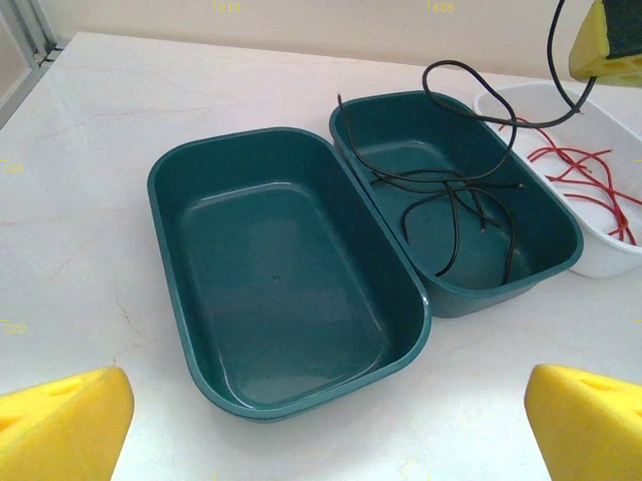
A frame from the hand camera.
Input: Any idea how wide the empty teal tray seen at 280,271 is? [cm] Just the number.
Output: 16.1
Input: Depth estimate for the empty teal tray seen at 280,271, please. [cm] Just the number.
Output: 34.7
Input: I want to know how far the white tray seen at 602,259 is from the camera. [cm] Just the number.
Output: 34.6
